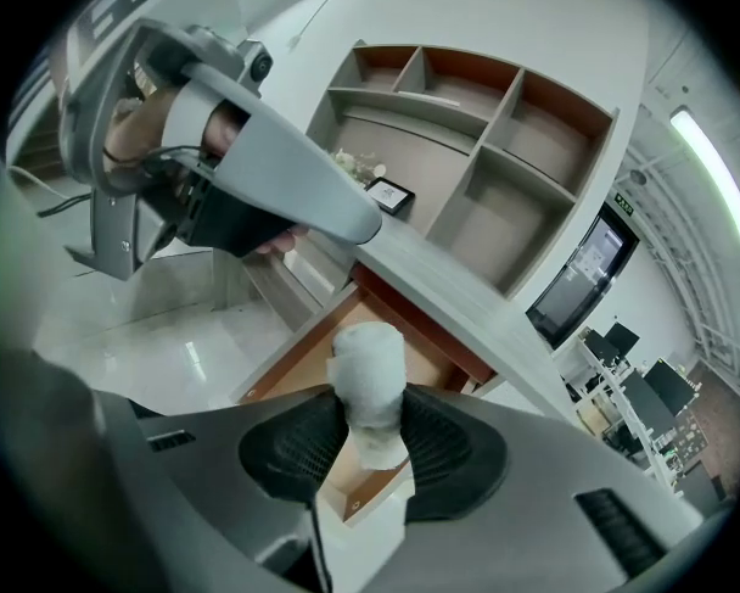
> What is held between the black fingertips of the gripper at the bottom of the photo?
A rolled white cloth or towel
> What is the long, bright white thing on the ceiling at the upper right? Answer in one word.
Light
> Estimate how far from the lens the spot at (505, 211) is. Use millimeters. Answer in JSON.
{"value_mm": 416}
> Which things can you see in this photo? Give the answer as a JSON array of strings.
["grippers", "white rolled cloth", "open drawer", "shelving unit", "white flowers", "small framed card", "hand", "door", "exit sign", "monitors", "ceiling light"]
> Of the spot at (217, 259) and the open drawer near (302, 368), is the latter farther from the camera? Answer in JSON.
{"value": false}
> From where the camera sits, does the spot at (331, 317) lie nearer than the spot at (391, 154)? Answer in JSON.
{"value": true}
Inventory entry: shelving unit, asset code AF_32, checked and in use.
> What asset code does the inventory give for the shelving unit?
The shelving unit's asset code is AF_32.
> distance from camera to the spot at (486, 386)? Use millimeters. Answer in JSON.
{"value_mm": 170}
